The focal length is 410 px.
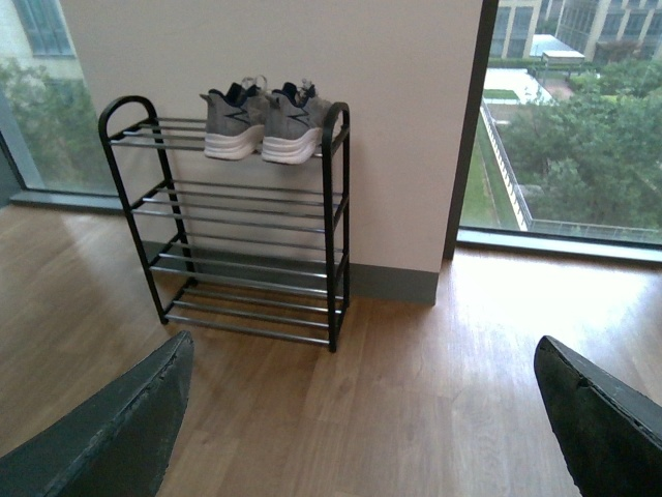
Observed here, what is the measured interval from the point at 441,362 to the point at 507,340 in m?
0.191

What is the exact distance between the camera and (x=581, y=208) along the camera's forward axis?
49.90 inches

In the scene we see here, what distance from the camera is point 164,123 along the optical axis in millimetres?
939

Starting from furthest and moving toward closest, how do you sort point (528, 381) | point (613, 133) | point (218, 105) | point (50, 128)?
1. point (50, 128)
2. point (613, 133)
3. point (528, 381)
4. point (218, 105)

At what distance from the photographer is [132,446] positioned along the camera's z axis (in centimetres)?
7.4

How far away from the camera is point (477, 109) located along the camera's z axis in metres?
0.933

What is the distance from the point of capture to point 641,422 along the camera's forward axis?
7.1cm

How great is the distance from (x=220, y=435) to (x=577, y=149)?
3.925 ft

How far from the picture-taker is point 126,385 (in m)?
0.078

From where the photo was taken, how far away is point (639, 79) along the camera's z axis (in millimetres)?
1055

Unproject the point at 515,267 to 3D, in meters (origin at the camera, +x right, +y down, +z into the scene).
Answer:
(0.567, 0.044, 1.263)

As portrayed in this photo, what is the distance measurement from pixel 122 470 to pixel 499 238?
1.382 meters

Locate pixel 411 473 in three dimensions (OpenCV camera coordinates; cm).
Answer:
(14.5, 40.1, 74.5)

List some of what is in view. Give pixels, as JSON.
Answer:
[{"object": "rack", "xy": [333, 238]}]

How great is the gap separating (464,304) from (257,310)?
569mm

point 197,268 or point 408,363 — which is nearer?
point 408,363

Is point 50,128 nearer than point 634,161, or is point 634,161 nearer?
point 634,161

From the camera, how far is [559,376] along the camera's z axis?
9.0cm
